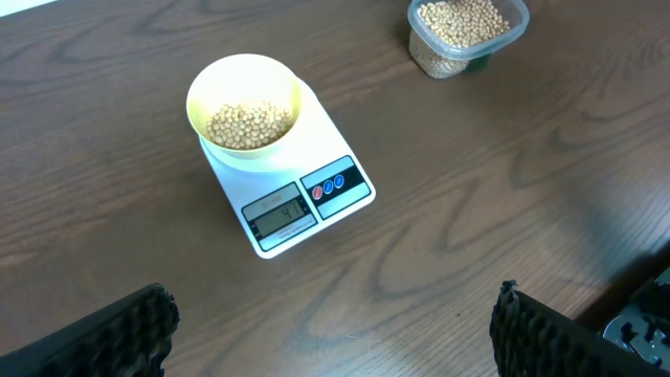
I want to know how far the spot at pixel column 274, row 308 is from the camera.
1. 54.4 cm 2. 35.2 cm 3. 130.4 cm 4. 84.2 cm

2

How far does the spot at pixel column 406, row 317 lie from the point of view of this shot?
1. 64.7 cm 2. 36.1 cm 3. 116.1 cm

2

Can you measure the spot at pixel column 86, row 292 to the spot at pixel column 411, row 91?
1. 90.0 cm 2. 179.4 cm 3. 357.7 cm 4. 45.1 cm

4

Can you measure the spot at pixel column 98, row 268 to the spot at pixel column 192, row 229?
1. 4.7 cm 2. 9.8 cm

2

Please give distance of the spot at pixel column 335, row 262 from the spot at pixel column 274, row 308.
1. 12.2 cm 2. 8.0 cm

2

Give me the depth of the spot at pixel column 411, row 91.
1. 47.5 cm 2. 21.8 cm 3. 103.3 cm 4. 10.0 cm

1

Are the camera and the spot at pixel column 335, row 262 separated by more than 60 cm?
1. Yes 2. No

2

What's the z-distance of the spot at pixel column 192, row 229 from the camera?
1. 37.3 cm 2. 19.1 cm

1

